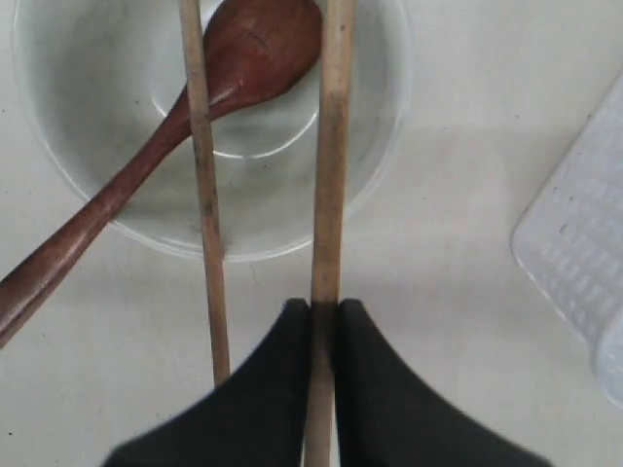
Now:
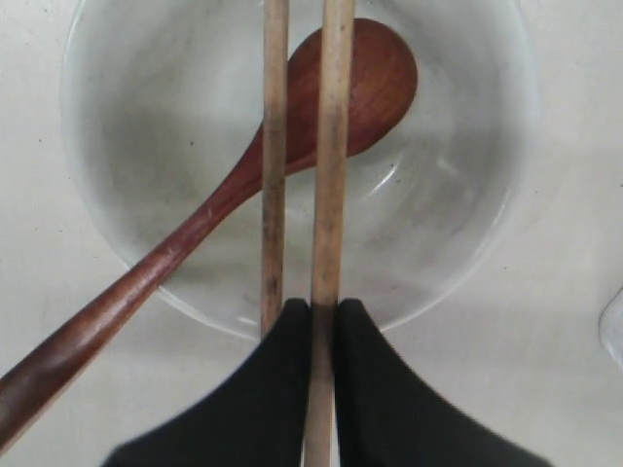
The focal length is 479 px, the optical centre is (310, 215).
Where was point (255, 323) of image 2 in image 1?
[199, 246]
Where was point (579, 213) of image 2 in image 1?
[482, 143]
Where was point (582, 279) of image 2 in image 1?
[490, 202]
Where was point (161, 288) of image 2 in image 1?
[113, 220]
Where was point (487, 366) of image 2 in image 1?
[417, 285]
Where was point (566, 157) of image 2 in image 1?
[466, 94]
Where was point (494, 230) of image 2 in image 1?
[387, 149]
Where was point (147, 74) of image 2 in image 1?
[89, 39]
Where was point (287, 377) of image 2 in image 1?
on the gripper
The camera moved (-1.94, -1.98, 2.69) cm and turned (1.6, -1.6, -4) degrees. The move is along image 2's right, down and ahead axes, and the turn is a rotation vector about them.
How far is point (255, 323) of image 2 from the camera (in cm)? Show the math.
Match in image 1: (199, 246)
Lens distortion: small
Corrected for the turn = (199, 246) rotated by (-1.6, 1.6, 4) degrees = (210, 252)
Parallax in y = 252 - 323 = -71 px
Pixels from centre = 252 - 215 = 37 px
Depth = (focal length * move down - pixels from centre * move ahead) / parallax = (479 * (-1.98) - 37 * 2.69) / (-71) = (-948.42 - 99.53) / (-71) = -1047.95 / (-71) = 14.8 cm
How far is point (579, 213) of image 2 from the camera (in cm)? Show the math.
Match in image 1: (482, 143)
Lens distortion: small
Corrected for the turn = (482, 143) rotated by (-1.6, 1.6, 4) degrees = (501, 169)
Parallax in x = 501 - 579 = -78 px
Pixels from centre = 501 - 310 = 191 px
Depth = (focal length * move right - pixels from centre * move ahead) / parallax = (479 * (-1.94) - 191 * 2.69) / (-78) = (-929.26 - 513.79) / (-78) = -1443.05 / (-78) = 18.5 cm
